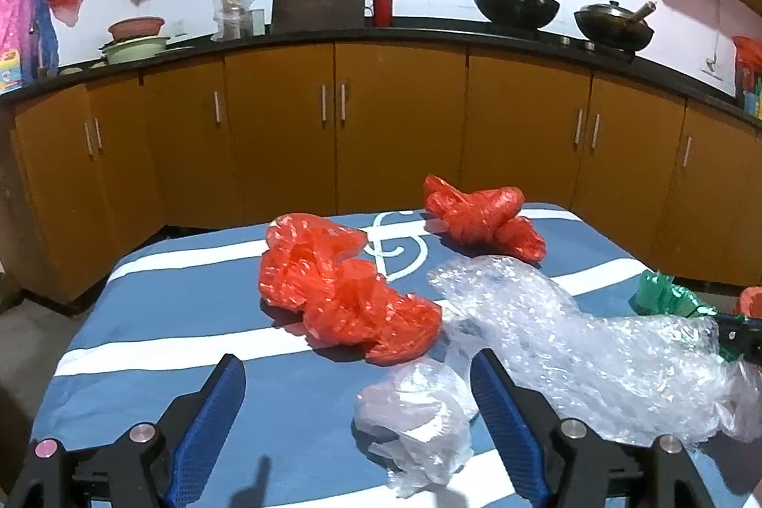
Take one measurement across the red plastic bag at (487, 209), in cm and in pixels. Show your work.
True size ~ 5.3 cm
Edges: (477, 244), (493, 189)
Size in pixels = sqrt((493 - 477)**2 + (244 - 189)**2) = 57 px
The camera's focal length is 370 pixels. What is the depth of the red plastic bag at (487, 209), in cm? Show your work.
Depth = focal length * true size / size in pixels = 370 * 5.3 / 57 = 34.4 cm
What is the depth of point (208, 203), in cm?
130.0
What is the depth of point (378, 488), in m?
0.15
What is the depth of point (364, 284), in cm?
21.4
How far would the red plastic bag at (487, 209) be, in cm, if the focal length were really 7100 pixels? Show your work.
Depth = focal length * true size / size in pixels = 7100 * 5.3 / 57 = 660.2 cm
